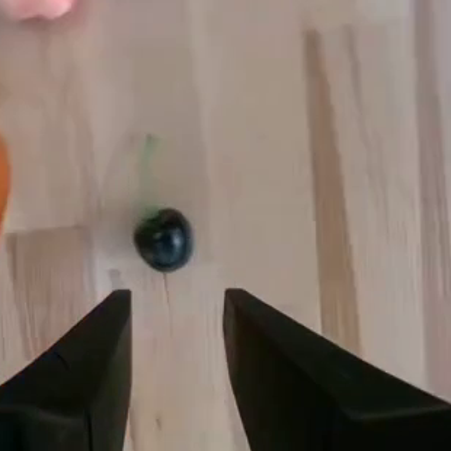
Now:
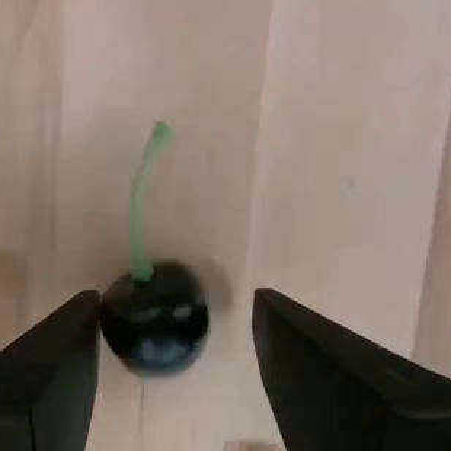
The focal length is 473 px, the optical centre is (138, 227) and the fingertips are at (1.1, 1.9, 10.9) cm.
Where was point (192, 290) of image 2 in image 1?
[180, 221]
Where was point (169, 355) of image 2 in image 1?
[174, 256]
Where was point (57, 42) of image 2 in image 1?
[83, 103]
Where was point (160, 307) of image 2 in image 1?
[164, 230]
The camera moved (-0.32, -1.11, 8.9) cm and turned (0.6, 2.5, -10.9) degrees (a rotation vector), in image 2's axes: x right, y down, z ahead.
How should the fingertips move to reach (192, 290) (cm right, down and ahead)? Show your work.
Same point in image 1: (180, 221)
Lens distortion: small
Corrected for the turn = (180, 221) rotated by (-0.6, -2.5, 10.9) degrees = (159, 232)
Disparity in y = 232 - 290 = -58 px
Pixels from centre = 232 - 227 = 5 px
Depth = (focal length * move down - pixels from centre * move ahead) / disparity = (473 * (-1.11) - 5 * 8.9) / (-58) = (-525.03 - 44.5) / (-58) = -569.53 / (-58) = 9.8 cm
Right of the camera = (x - centre x) * depth / focal length = (192 - 138) * 9.8 / 473 = 1.1 cm
Down from the camera = (y - centre y) * depth / focal length = (290 - 227) * 9.8 / 473 = 1.3 cm
From the fingertips = (right, down, depth) - fingertips = (1.1, 1.3, 9.8) - (1.1, 1.9, 10.9) = (0.0, -0.6, -1.1) cm
Would closing now pinch that exact spot? yes
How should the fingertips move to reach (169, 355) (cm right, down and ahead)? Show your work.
Same point in image 1: (174, 256)
Lens distortion: small
Corrected for the turn = (174, 256) rotated by (-0.6, -2.5, 10.9) degrees = (147, 265)
Disparity in y = 265 - 355 = -90 px
Pixels from centre = 265 - 227 = 38 px
Depth = (focal length * move down - pixels from centre * move ahead) / disparity = (473 * (-1.11) - 38 * 8.9) / (-90) = (-525.03 - 338.2) / (-90) = -863.23 / (-90) = 9.6 cm
Right of the camera = (x - centre x) * depth / focal length = (169 - 138) * 9.6 / 473 = 0.6 cm
Down from the camera = (y - centre y) * depth / focal length = (355 - 227) * 9.6 / 473 = 2.6 cm
From the fingertips = (right, down, depth) - fingertips = (0.6, 2.6, 9.6) - (1.1, 1.9, 10.9) = (-0.5, 0.7, -1.3) cm
Would closing now pinch that exact spot? yes
